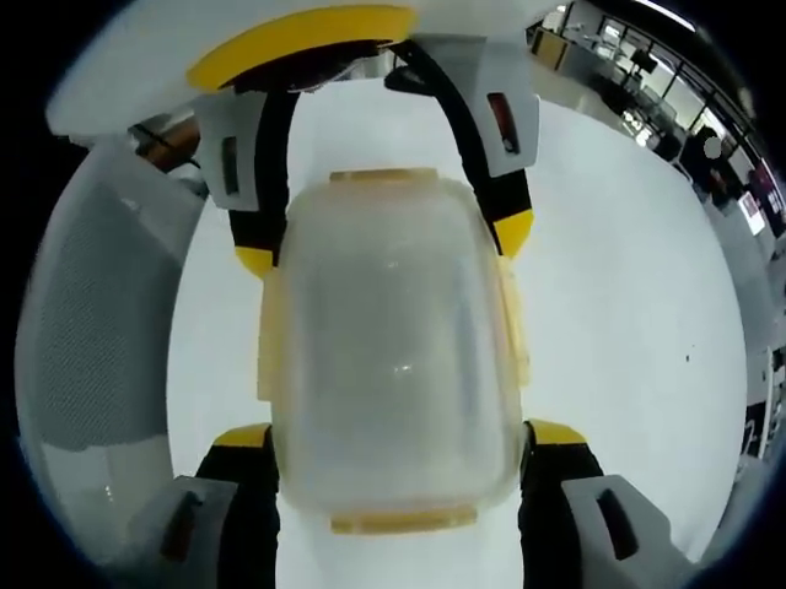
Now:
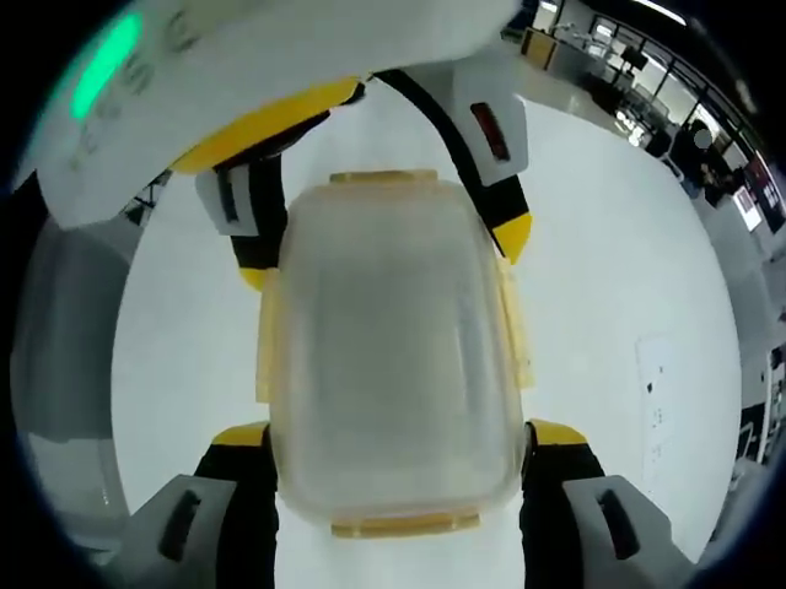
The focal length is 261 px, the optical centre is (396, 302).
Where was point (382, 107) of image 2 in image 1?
hidden
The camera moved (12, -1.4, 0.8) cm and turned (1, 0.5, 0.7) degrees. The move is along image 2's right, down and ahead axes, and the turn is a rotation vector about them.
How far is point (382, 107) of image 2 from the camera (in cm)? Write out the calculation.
In image 1: hidden, so can't triangulate
Depth by eye ~ 29.1 cm
